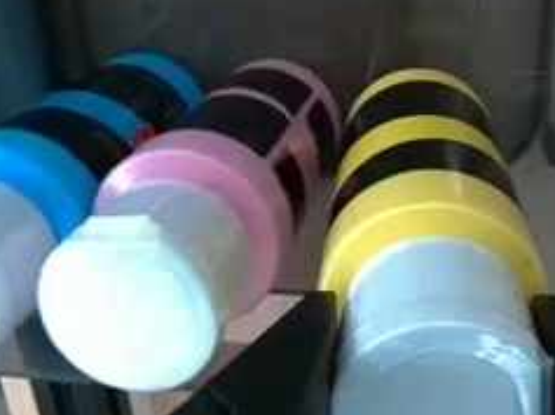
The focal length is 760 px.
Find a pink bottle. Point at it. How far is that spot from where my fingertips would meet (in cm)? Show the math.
Where the fingertips would meet: at (436, 346), depth ≈ 11.0 cm
Pink bottle: at (165, 266), depth ≈ 9.9 cm
Forward = object depth − fingertip depth = 9.9 − 11.0 = -1.1 cm
Right of the fingertips ≈ -3.6 cm
Down from the fingertips ≈ -1.2 cm
Distance = √(forward² + right² + down²) = √((-1.1)² + (-3.6)² + (-1.2)²) = 4.0 cm
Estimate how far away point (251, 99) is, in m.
0.153
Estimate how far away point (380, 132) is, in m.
0.131
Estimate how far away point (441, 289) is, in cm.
8.7
